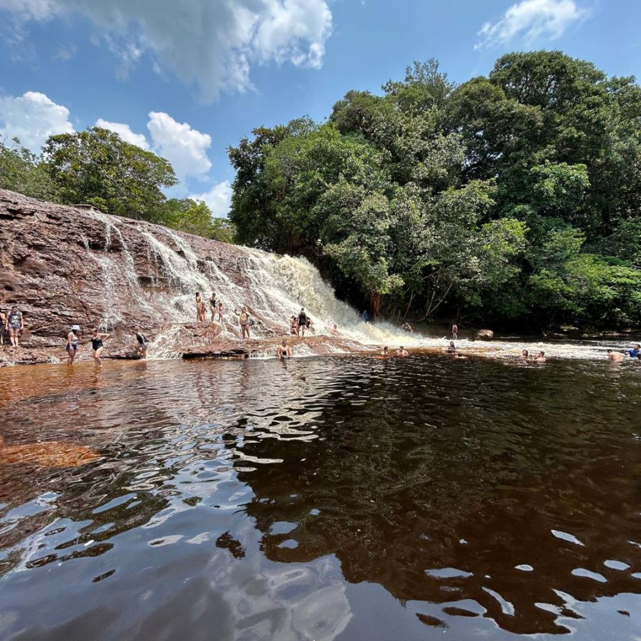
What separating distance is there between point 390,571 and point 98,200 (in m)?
32.9

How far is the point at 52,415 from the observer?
19.5 feet

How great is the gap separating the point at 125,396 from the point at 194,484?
4.63 meters

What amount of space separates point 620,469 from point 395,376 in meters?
5.85

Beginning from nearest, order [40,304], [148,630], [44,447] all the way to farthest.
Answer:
1. [148,630]
2. [44,447]
3. [40,304]

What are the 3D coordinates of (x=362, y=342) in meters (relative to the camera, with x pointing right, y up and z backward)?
(2.42, -1.23, -20.39)

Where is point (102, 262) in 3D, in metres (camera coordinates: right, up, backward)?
(-9.85, 2.62, -16.22)

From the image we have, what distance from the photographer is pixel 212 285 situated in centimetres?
1895

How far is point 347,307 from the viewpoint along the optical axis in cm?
2503

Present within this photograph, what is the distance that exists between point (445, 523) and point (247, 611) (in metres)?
1.66

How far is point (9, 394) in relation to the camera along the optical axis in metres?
7.48

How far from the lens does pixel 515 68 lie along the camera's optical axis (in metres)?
27.6

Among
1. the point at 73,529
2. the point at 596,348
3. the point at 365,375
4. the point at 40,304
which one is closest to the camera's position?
the point at 73,529

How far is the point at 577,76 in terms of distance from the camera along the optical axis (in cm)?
2672

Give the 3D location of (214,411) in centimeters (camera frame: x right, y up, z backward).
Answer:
(-185, -159, -624)

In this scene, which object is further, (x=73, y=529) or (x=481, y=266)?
(x=481, y=266)

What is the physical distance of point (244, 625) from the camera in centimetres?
198

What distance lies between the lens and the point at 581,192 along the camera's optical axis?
87.8 feet

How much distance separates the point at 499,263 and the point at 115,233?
2232cm

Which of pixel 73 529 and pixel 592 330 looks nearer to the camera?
pixel 73 529

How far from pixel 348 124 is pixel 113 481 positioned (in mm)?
31892

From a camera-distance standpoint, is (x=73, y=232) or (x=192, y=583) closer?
(x=192, y=583)

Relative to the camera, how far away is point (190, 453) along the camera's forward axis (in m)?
4.36
